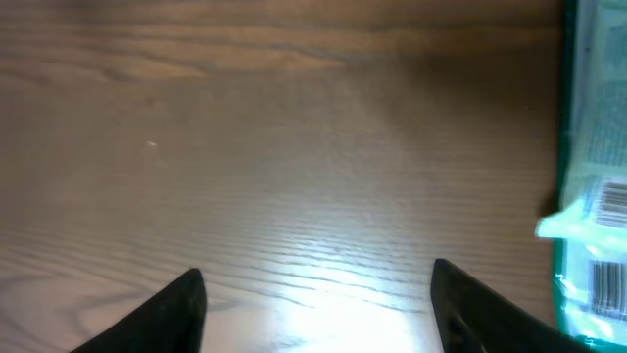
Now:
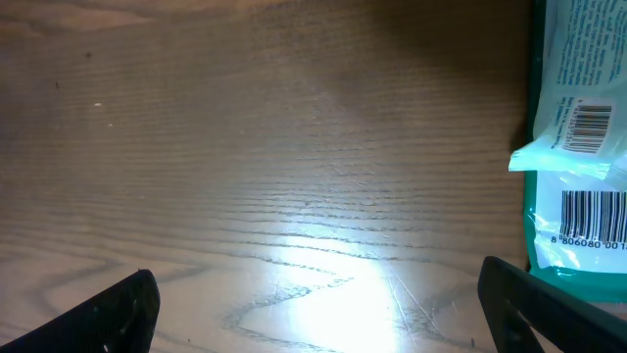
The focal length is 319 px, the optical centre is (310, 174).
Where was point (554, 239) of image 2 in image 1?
[583, 308]
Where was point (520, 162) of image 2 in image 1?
[548, 229]
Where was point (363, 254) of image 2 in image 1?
[389, 304]
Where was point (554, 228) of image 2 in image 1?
[583, 297]
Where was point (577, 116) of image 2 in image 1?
[606, 192]
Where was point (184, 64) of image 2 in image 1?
[234, 113]
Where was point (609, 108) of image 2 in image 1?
out of view
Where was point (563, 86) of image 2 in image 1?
[591, 164]
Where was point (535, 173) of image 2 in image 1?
[564, 241]
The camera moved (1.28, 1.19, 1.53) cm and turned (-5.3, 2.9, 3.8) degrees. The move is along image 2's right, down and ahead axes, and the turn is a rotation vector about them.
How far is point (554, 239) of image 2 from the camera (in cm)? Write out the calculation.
Same point in image 1: (583, 308)
Lens distortion: small
Without the rotation = (583, 308) rotated by (5.3, -2.9, -3.8) degrees = (555, 254)
Parallax in y = 254 - 239 = 15 px
Pixels from centre = 254 - 174 = 80 px
Depth = (focal length · move down - pixels from centre · move ahead) / parallax = (319 · 1.19 - 80 · 1.53) / 15 = (379.61 - 122.4) / 15 = 257.21 / 15 = 17.1 cm
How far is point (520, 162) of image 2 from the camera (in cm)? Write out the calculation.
Same point in image 1: (548, 229)
Lens distortion: small
Without the rotation = (548, 229) rotated by (5.3, -2.9, -3.8) degrees = (524, 183)
Parallax in y = 183 - 162 = 21 px
Pixels from centre = 183 - 174 = 9 px
Depth = (focal length · move down - pixels from centre · move ahead) / parallax = (319 · 1.19 - 9 · 1.53) / 21 = (379.61 - 13.77) / 21 = 365.84 / 21 = 17.4 cm
